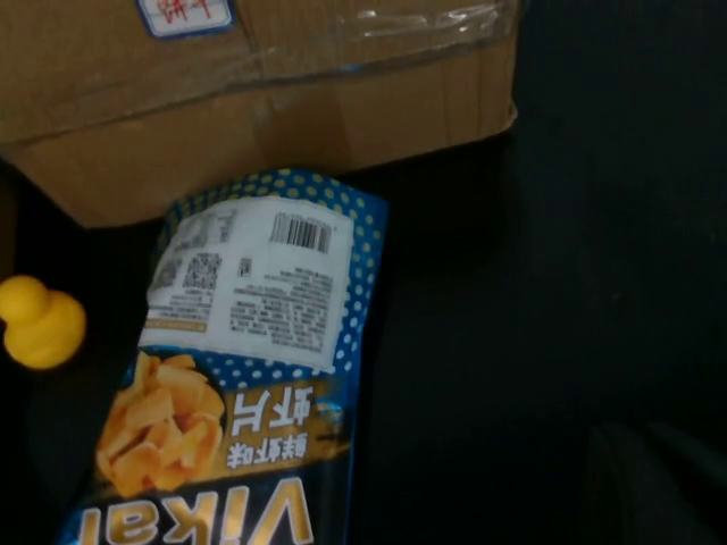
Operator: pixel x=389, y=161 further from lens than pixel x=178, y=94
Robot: Yes.
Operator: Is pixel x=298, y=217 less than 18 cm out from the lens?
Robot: No.
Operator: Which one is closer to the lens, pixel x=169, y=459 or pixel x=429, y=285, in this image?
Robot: pixel x=169, y=459
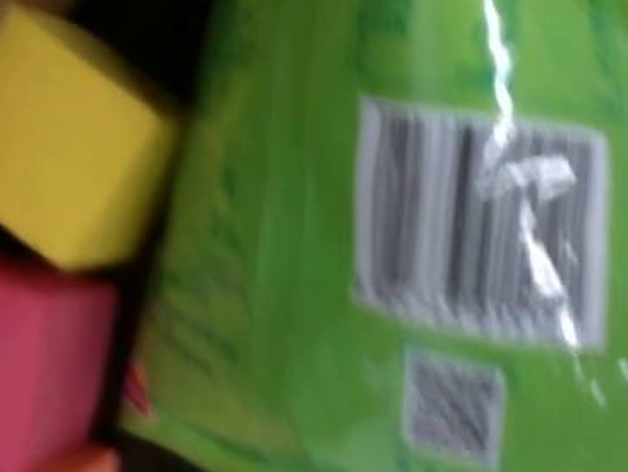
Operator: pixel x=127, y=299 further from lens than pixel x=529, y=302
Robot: Yes.
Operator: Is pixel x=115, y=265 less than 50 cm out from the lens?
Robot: Yes.
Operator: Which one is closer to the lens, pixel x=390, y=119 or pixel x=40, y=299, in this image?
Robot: pixel x=390, y=119
